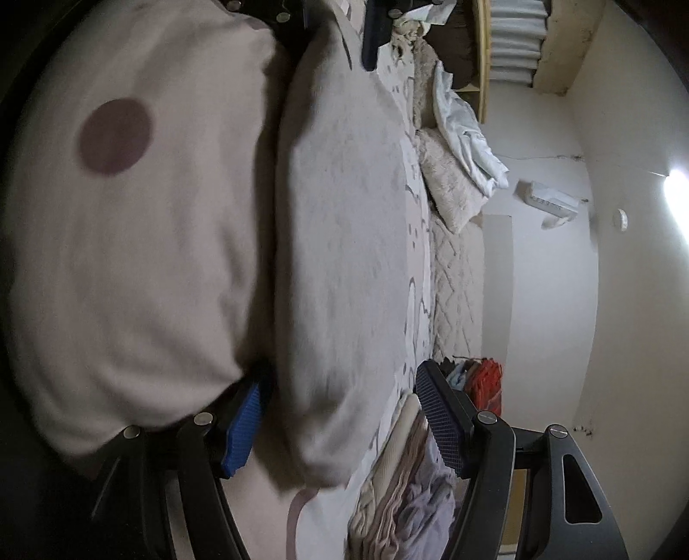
From where the picture was taken, the spot at pixel (x=334, y=394) is about 113 millimetres away.
Along the camera's viewing axis, the spot at pixel (x=428, y=391) is 99 millimetres out.
The image puts the spot at pixel (x=348, y=489) at a depth of 184 millimetres.
From where the picture was taken, the spot at pixel (x=468, y=192) is about 790 millimetres away.
The spot at pixel (x=451, y=223) is at a depth of 852 millimetres.
From the viewpoint of this photo, the spot at pixel (x=528, y=126) is 1016 millimetres away.
A string stretched from the spot at pixel (x=454, y=90) to the spot at pixel (x=334, y=394) would measure 1350 millimetres.
